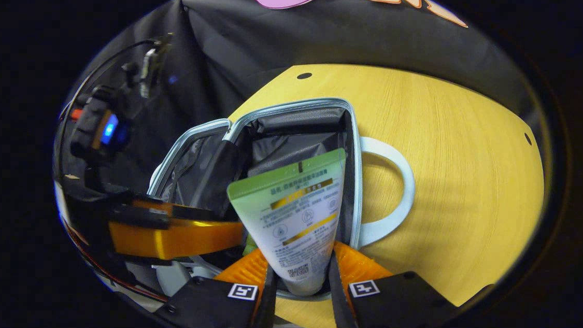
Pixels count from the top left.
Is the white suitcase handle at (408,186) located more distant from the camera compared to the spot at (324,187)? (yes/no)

yes

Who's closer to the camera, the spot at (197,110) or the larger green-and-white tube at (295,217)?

larger green-and-white tube at (295,217)

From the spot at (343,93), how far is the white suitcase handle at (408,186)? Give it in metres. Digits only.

0.358

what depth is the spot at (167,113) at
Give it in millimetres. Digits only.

624

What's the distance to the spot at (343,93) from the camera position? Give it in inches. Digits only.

16.5

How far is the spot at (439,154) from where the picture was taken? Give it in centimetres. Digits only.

22.9

